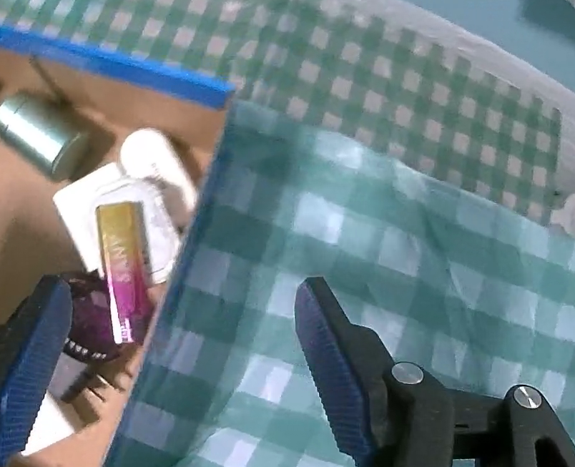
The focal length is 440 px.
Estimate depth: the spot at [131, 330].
about 8.8 inches
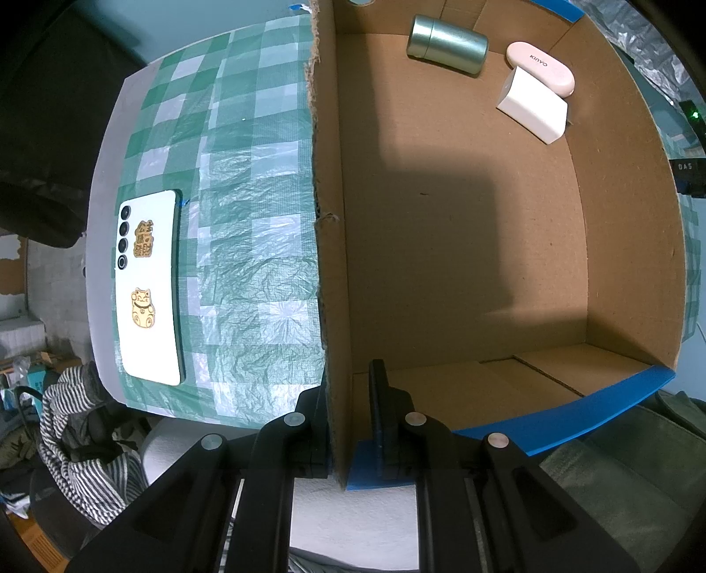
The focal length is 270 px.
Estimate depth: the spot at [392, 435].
about 2.9 inches
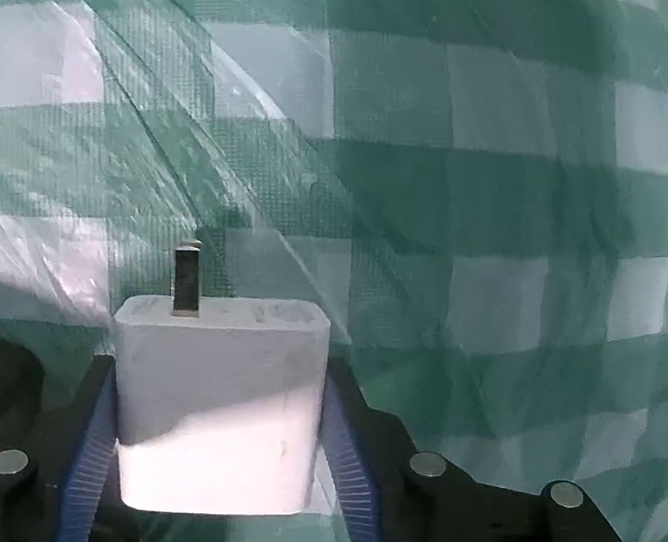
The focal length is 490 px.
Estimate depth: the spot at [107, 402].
about 3.7 inches
